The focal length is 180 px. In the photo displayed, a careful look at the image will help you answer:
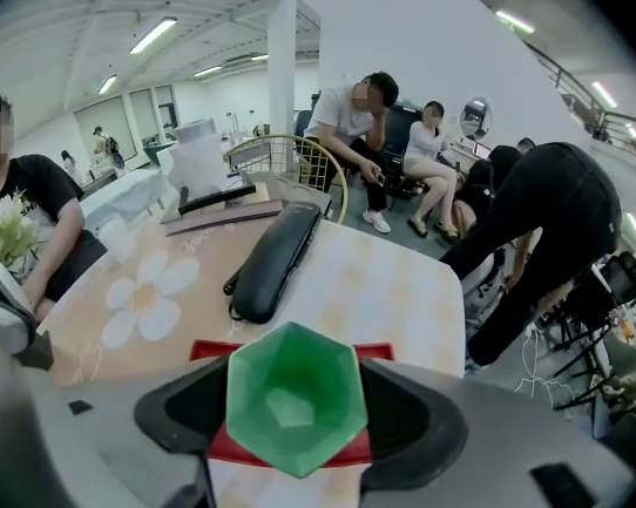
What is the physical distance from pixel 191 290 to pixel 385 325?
0.802 ft

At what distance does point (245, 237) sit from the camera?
0.278m

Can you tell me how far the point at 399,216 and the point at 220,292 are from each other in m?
1.895

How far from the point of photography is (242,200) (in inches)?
11.84

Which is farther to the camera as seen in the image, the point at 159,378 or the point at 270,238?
the point at 270,238

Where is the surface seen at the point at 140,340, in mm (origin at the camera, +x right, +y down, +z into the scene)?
(-206, 100, 133)

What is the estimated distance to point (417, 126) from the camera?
4.664 feet

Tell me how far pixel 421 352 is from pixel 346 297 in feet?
0.349

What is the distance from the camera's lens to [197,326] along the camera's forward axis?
16.1 centimetres

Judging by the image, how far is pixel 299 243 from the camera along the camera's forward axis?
0.200 m

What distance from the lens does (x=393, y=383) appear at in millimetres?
67

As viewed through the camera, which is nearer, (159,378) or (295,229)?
(159,378)

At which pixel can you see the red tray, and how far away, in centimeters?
[211,350], 14.0 centimeters

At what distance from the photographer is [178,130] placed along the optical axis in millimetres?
207

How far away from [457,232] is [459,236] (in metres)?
0.064

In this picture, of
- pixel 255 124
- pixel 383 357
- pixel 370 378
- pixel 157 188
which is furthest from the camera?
pixel 255 124

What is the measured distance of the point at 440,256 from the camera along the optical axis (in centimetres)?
138.3

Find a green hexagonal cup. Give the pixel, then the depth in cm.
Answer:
[297, 400], 8.5 cm

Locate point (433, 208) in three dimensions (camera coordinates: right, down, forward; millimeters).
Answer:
(1094, -440, 1539)
